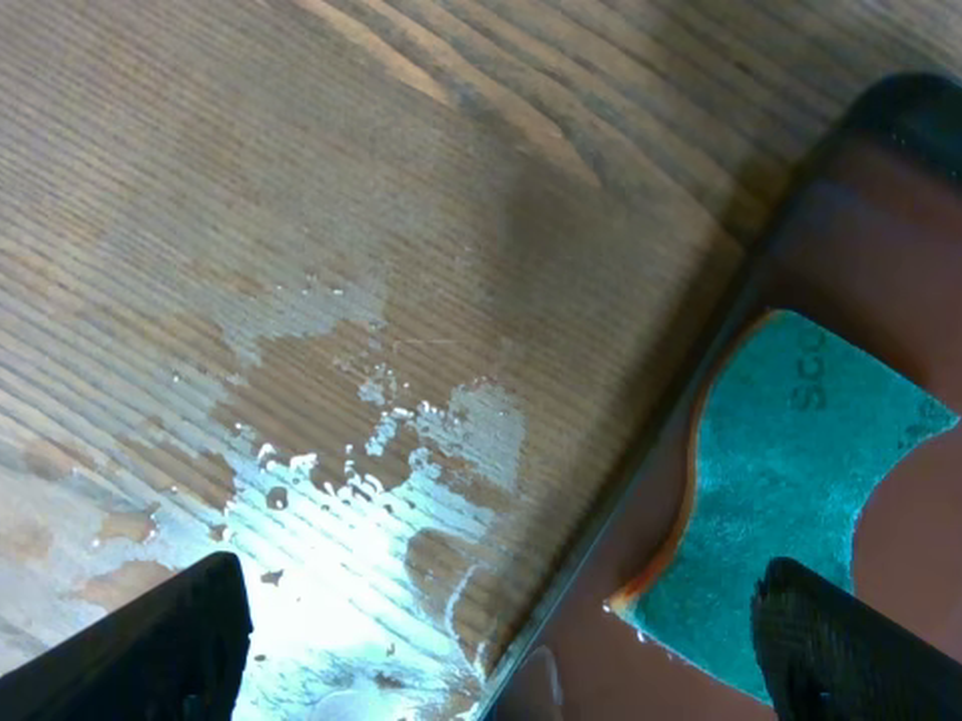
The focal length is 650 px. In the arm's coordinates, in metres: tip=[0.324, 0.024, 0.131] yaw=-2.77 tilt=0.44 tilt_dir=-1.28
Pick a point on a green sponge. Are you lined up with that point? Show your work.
Green sponge: pixel (810, 417)
Where the gripper would land: (485, 447)
Gap right in the picture ≈ 0.102 m
Gap up in the picture ≈ 0.015 m
Picture right, in the arm's axes = (cos(yaw), sin(yaw)) = (cos(-2.77), sin(-2.77)) = (-0.932, -0.363)
Picture up, in the arm's axes = (-sin(yaw), cos(yaw)) = (0.363, -0.932)
Move = gap right · picture right + gap up · picture up = 0.102 · (-0.932, -0.363) + 0.015 · (0.363, -0.932) = (-0.090, -0.051) m
New position = tip + move = (0.324, 0.024) + (-0.090, -0.051) = (0.234, -0.027) m
Length of the move = √((-0.090)² + (-0.051)²) = 0.103 m
Lined up (within 0.02 m)? 0.103 ≥ 0.02, so no
